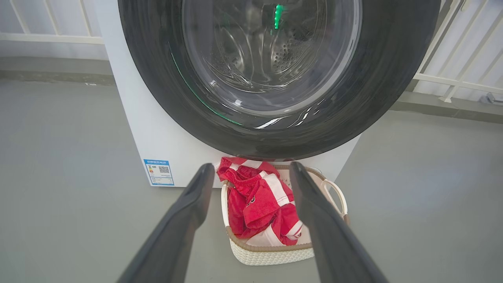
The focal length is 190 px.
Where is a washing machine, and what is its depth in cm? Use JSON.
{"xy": [257, 79], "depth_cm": 42.6}
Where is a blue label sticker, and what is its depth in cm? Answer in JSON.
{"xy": [158, 166], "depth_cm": 54.1}
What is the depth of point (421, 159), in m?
0.856
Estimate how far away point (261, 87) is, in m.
0.432
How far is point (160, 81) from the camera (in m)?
0.360
